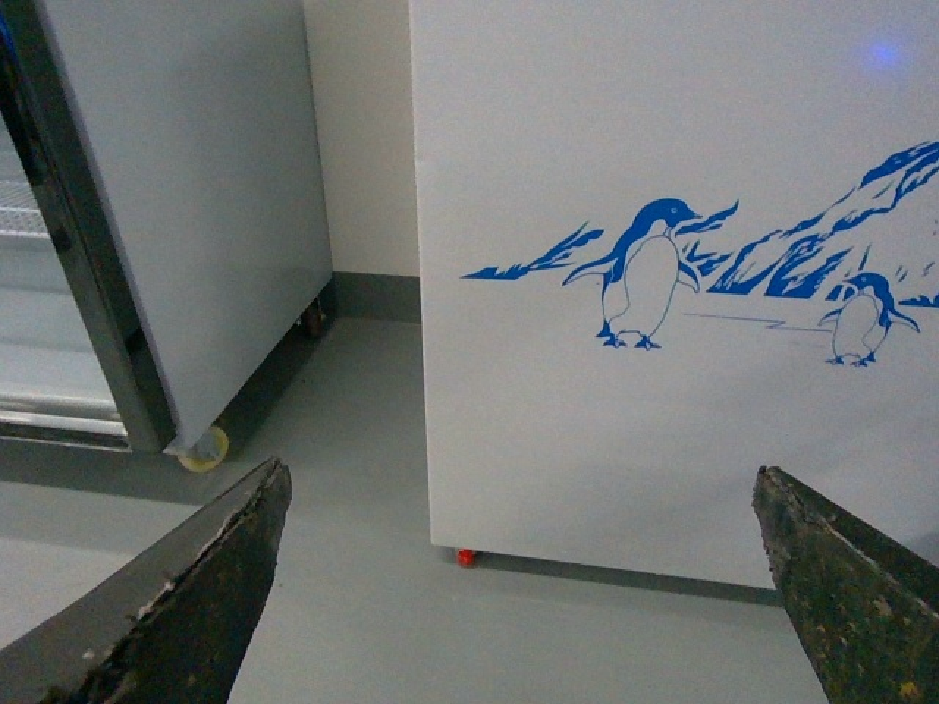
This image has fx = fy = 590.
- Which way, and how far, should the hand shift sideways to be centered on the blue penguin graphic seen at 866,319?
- right: 29 centimeters
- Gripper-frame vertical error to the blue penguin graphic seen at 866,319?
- down: 12 centimeters
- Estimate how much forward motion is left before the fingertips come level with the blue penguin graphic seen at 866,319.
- 32 centimeters
